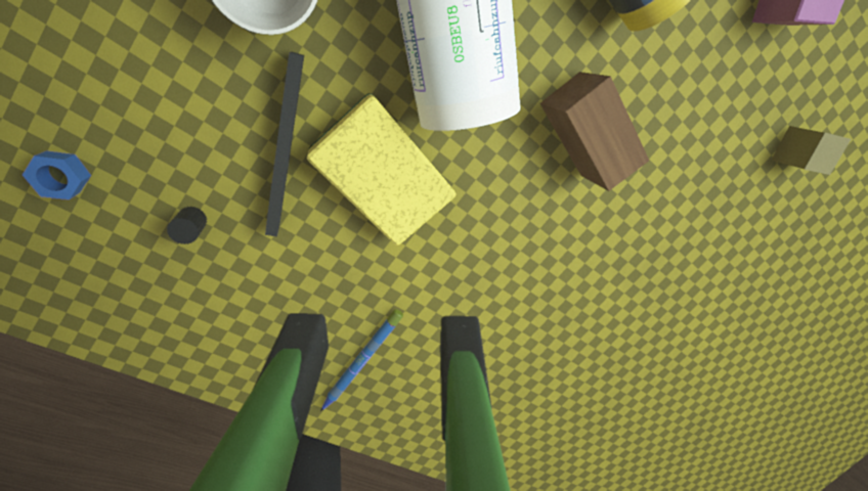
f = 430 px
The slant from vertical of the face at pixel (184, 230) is 90 deg.
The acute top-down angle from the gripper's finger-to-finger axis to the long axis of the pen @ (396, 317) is 53 deg.
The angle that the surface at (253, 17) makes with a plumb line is 14 deg.
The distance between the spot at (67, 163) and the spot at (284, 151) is 0.127m.
